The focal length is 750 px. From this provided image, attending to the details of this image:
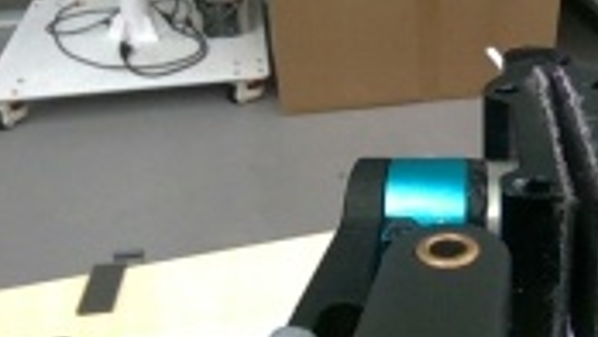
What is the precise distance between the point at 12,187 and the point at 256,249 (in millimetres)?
1358

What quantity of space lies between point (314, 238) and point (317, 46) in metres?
1.373

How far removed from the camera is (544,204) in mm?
77

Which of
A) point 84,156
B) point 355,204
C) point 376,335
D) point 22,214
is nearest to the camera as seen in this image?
point 376,335

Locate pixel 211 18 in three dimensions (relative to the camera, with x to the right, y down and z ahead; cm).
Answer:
(-23.7, -42.3, 217.9)

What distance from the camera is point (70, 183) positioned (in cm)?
177.6

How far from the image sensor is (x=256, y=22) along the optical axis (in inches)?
87.77

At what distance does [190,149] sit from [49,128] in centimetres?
36.8

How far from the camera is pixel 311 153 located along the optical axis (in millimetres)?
1810

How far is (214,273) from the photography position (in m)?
0.539

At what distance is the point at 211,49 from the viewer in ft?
6.917

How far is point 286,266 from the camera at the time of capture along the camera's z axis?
0.534 meters

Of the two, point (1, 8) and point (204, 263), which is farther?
point (1, 8)

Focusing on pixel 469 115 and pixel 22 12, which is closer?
pixel 469 115

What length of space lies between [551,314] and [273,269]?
45.8 cm

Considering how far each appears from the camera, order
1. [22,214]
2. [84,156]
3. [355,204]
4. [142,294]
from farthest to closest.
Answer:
[84,156], [22,214], [142,294], [355,204]

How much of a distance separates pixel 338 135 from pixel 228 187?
311 mm

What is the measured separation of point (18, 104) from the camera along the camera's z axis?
2002 millimetres

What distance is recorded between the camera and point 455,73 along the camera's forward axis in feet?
6.445

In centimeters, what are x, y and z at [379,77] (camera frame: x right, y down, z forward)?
(21.2, -23.7, 194.6)

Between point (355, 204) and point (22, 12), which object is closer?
point (355, 204)

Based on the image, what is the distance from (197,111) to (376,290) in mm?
1964

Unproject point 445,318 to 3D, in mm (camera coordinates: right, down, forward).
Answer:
(12, 12, 61)
